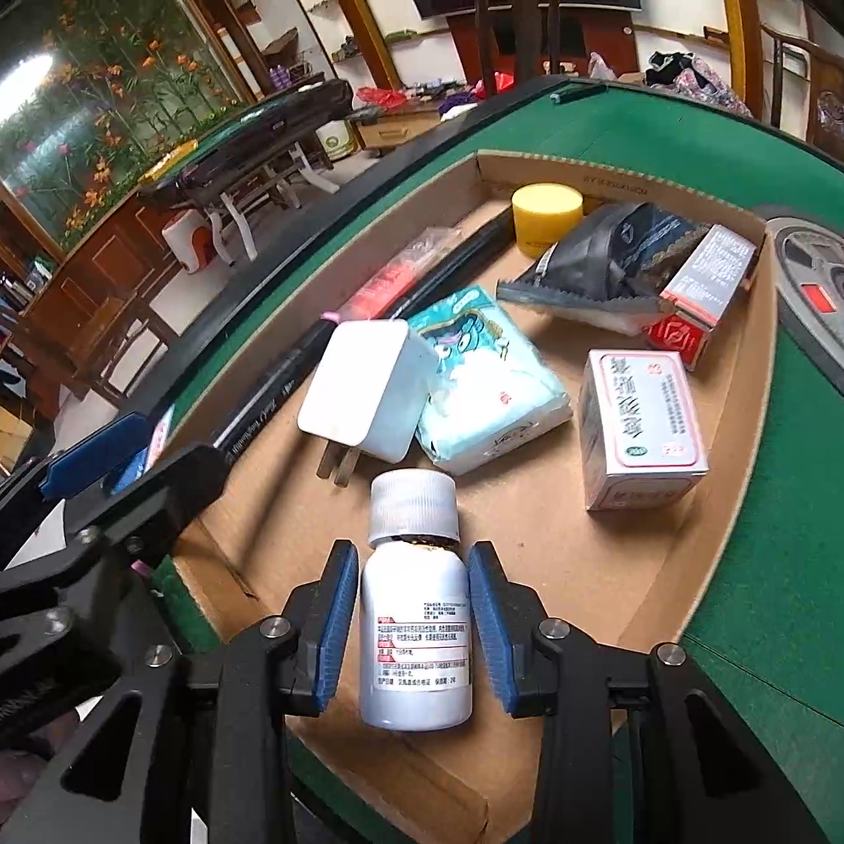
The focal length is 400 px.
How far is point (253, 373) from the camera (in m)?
0.185
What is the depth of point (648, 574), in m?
0.112
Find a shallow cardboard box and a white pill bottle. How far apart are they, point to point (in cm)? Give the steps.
Shallow cardboard box: pixel (630, 578), depth ≈ 11.4 cm
White pill bottle: pixel (414, 578), depth ≈ 10.2 cm
Gap in the image plane ≈ 7.3 cm
Depth gap = 11.4 - 10.2 = 1.2 cm
Straight-line distance = sqrt(gap in the image plane^2 + depth gap^2) = sqrt(7.3^2 + 1.2^2) = 7.4 cm
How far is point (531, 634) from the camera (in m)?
0.074
